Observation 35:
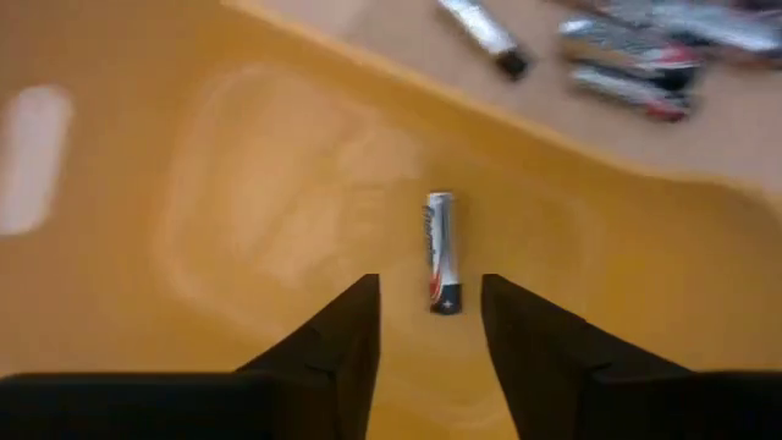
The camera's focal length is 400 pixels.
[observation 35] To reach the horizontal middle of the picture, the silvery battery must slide left.
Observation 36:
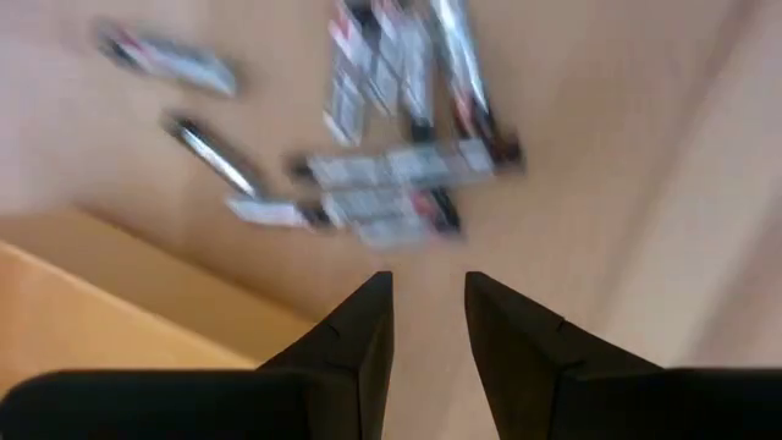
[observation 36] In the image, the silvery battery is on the left.
